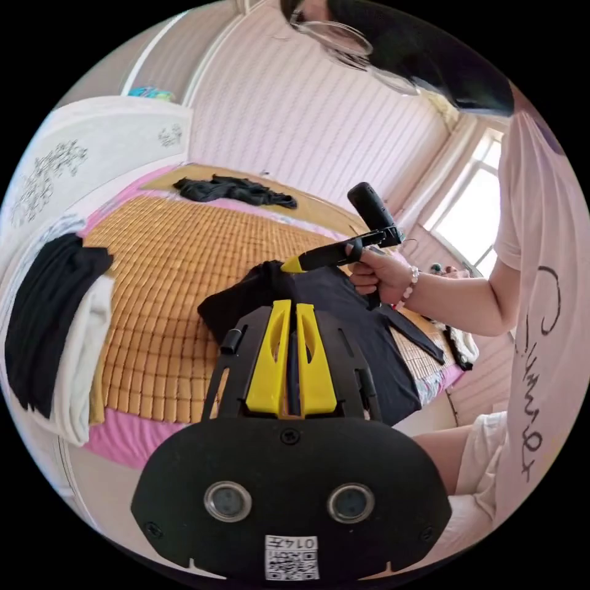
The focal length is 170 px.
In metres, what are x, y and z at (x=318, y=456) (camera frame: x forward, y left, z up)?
(0.040, -0.006, -0.047)

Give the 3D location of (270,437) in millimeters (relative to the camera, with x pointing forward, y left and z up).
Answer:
(45, 9, -44)

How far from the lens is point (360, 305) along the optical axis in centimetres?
54.8

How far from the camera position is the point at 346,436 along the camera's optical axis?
0.045 metres

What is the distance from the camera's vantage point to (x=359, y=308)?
0.536 meters

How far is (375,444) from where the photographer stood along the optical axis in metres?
0.042

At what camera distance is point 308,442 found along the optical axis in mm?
44

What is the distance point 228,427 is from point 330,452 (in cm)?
3.4

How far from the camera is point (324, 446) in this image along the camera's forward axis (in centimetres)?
4.3

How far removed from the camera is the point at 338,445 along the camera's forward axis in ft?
0.139

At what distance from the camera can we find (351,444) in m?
0.043

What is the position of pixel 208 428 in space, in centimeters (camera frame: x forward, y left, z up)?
(4.5, 3.1, -4.4)

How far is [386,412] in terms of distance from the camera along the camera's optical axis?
327mm
